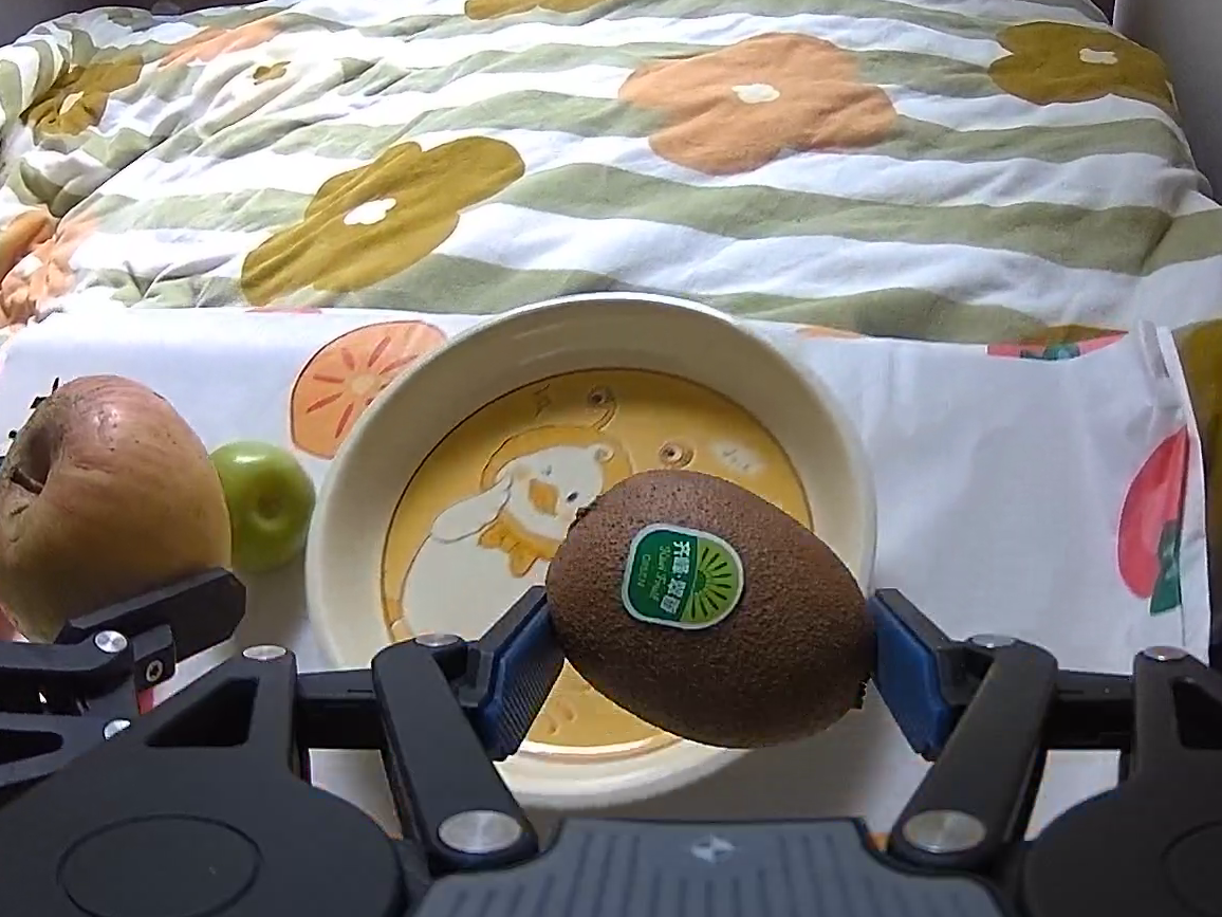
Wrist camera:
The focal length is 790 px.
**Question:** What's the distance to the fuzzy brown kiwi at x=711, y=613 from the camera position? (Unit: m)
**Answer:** about 0.119 m

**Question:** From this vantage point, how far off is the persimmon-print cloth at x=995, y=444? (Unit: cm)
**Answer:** about 30.5 cm

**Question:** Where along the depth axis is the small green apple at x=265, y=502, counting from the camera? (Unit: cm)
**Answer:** about 26.9 cm

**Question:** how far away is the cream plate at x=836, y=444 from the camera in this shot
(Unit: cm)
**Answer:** about 27.5 cm

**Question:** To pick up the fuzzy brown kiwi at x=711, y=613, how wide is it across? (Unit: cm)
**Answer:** about 5.6 cm

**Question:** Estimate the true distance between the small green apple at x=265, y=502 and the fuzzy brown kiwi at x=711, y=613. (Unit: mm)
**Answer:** about 227 mm

